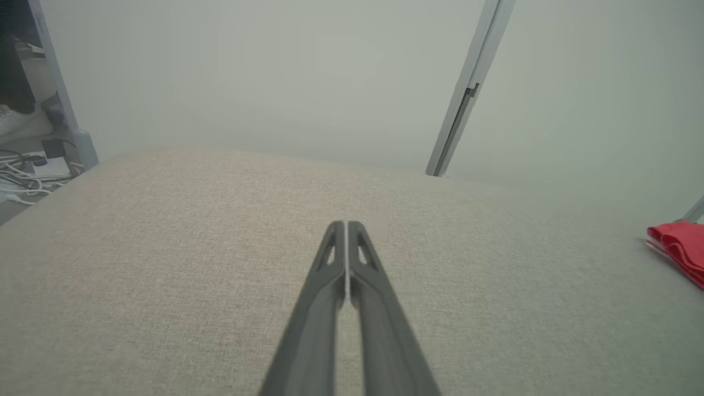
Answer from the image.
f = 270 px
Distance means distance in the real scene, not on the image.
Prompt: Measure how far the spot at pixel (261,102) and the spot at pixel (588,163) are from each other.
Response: 99.6 cm

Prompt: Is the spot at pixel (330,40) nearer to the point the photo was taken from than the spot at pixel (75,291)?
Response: No

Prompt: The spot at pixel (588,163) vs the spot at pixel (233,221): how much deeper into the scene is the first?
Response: 53.0 cm

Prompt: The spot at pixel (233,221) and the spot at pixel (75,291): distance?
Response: 13.6 cm

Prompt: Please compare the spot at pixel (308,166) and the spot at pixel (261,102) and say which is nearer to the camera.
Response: The spot at pixel (308,166)

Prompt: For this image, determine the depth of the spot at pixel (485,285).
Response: 27.0 cm

